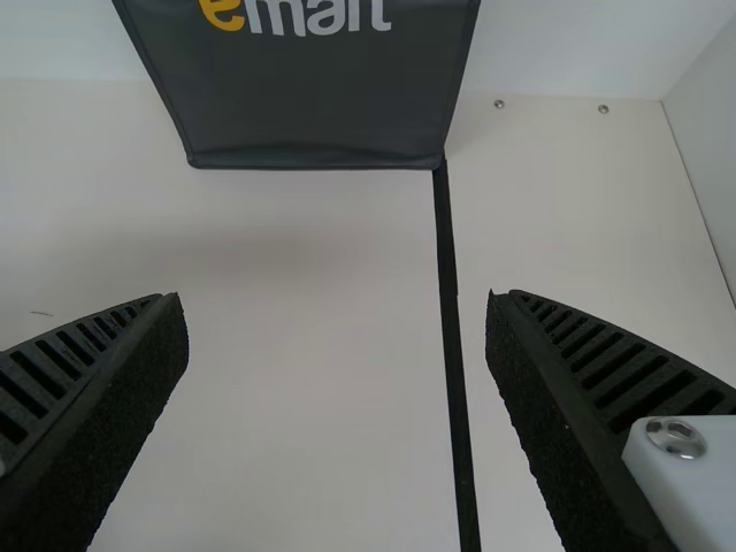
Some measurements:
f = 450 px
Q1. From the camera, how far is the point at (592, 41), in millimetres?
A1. 531 mm

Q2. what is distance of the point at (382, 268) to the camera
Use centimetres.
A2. 48.1 cm

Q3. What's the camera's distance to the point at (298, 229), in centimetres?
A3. 49.7 cm

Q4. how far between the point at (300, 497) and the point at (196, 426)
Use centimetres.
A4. 11.3 cm

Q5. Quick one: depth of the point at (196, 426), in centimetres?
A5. 40.5 cm

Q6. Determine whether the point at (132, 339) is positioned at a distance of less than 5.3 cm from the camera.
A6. no

